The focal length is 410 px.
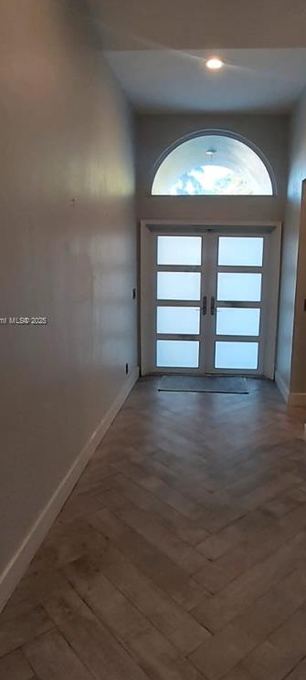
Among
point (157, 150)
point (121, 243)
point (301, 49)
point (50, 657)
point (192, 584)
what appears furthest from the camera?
point (157, 150)

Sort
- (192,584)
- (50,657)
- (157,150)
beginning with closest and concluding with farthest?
1. (50,657)
2. (192,584)
3. (157,150)

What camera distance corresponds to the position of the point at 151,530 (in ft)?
7.42

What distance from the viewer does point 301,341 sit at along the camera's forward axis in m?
3.86

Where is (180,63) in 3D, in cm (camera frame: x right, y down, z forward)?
(23, -229, 330)

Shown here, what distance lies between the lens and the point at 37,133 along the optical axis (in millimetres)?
1973

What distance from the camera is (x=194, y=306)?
505cm

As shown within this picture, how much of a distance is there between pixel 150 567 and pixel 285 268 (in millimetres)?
3379

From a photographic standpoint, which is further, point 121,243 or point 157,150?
point 157,150

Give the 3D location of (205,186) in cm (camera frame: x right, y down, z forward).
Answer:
(63, -180, 471)

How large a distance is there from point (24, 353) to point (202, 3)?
2449 mm

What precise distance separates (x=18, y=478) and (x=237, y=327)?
360cm

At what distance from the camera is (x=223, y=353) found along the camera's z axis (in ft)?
16.8

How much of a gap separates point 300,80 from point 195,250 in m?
2.04

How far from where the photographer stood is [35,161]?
77.1 inches

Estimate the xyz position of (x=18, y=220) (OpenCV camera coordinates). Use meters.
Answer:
(-0.57, -0.52, 1.82)

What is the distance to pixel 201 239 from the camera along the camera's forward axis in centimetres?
485

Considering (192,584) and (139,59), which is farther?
(139,59)

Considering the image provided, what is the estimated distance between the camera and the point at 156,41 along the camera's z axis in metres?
2.96

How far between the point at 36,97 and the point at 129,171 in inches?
92.5

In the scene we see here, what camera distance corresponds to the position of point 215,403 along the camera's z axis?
413cm

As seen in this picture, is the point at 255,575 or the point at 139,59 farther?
the point at 139,59

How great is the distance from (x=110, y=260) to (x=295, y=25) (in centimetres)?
218
